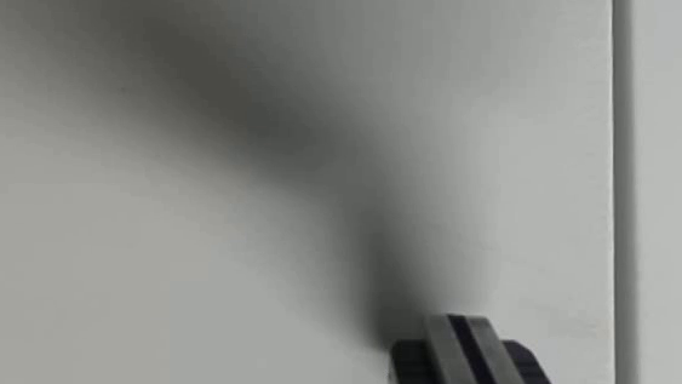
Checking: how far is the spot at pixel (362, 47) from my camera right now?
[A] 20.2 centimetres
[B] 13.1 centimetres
[A] 20.2 centimetres
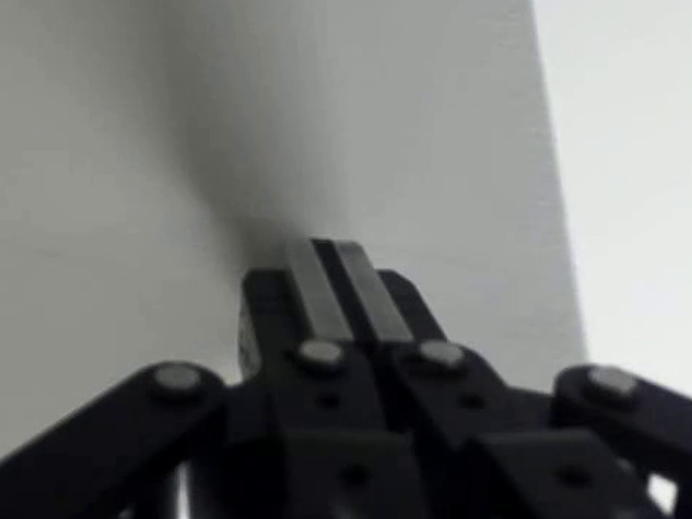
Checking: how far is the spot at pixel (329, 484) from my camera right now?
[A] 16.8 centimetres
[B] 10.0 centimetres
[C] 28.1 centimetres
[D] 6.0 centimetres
[B] 10.0 centimetres
